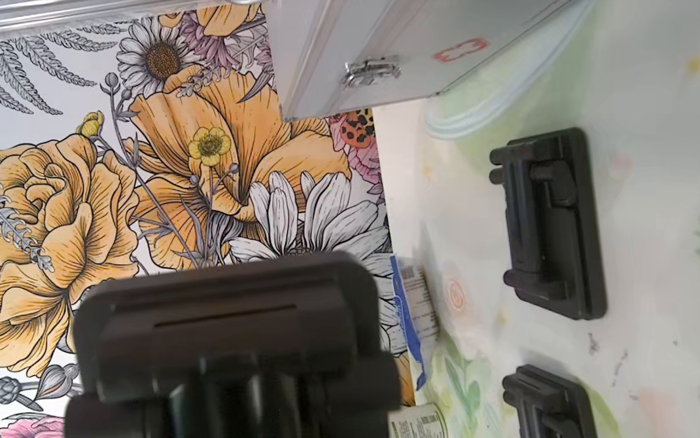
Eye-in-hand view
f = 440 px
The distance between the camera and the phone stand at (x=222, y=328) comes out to 7.7 centimetres.
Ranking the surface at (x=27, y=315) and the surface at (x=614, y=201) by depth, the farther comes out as the surface at (x=27, y=315).
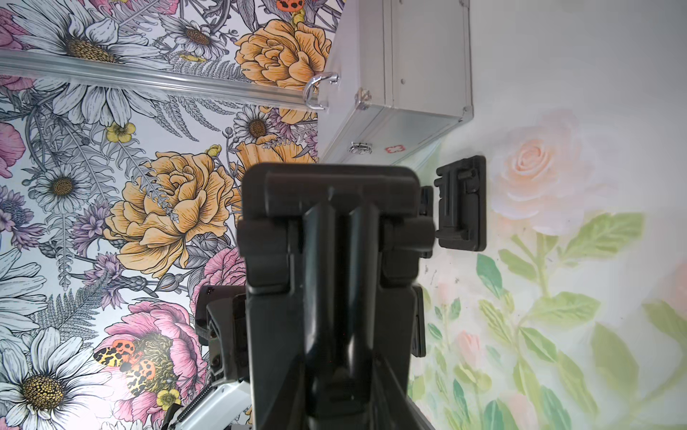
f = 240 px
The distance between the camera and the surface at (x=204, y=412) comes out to 32.8 centimetres.
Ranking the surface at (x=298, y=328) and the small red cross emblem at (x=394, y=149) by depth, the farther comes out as the small red cross emblem at (x=394, y=149).
